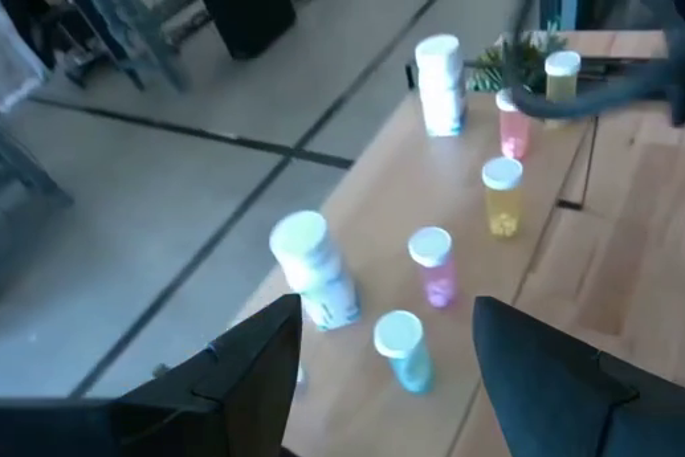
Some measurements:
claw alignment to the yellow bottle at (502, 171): right: 89 millimeters; up: 1 millimeter
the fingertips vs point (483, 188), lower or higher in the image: lower
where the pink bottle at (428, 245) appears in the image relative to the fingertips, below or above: above
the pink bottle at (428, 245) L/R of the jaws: right
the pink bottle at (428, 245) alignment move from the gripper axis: right: 34 millimeters; down: 39 millimeters
